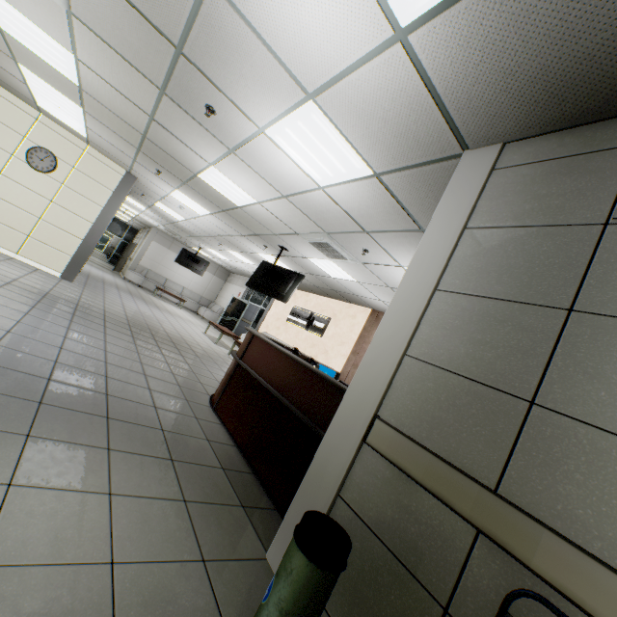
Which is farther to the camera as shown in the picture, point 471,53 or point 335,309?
point 335,309

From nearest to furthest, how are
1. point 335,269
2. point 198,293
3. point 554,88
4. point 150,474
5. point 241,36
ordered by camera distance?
point 554,88 → point 150,474 → point 241,36 → point 335,269 → point 198,293

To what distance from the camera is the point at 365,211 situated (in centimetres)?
407

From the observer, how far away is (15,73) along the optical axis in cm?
561

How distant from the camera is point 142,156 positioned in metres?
6.51

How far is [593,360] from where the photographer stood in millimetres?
1344

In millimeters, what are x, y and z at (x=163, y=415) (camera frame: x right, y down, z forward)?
(-1558, 1154, 3312)

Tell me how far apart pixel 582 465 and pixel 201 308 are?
60.6 ft

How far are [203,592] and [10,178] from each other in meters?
9.53

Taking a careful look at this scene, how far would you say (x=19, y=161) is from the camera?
23.5 ft

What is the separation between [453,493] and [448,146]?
7.94ft

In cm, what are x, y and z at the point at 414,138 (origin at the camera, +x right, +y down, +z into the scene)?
(87, -141, 255)

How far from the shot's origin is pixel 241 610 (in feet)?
5.27

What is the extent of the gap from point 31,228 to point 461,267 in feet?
31.5

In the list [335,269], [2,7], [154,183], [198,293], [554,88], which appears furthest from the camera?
[198,293]

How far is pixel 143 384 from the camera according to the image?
153 inches

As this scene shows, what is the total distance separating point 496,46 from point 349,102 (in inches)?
44.2

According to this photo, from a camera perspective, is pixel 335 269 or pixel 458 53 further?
pixel 335 269

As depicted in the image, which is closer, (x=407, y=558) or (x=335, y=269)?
(x=407, y=558)

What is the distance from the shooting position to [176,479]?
238 cm

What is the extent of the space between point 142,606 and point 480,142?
3.39 m

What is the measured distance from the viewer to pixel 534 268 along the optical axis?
5.55 feet

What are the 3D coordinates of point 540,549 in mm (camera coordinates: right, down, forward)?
(879, 912, 1170)
